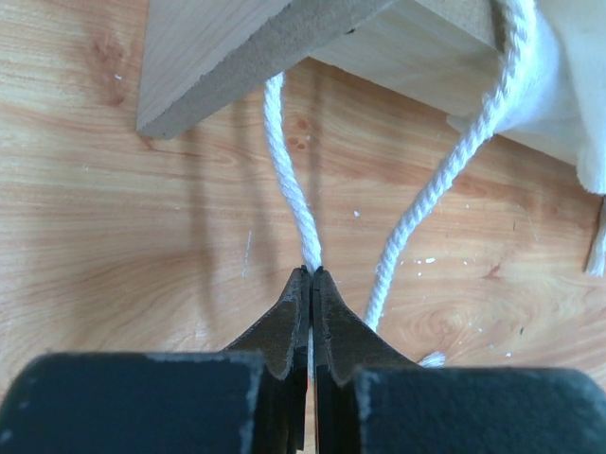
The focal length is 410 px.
Out of the point at 579,183 and the point at 475,186, which is closer in?
Answer: The point at 475,186, by the look of it.
What distance is the point at 9,241 from the camera at? I need it in m.
Answer: About 0.145 m.
How far off is the point at 437,152 from whoever took this picture? I need it in m.
Answer: The point at 437,152 sits about 0.271 m away.
Relative to the camera, is the point at 416,377 farther off than the point at 307,270? Return a boolean.
Answer: False
Distance from the point at 475,186 to the point at 44,21? I need it in m.
Answer: About 0.267 m, straight-line.
Report the depth value at the point at 44,21. I need it in m.
Answer: The point at 44,21 sits about 0.151 m away.
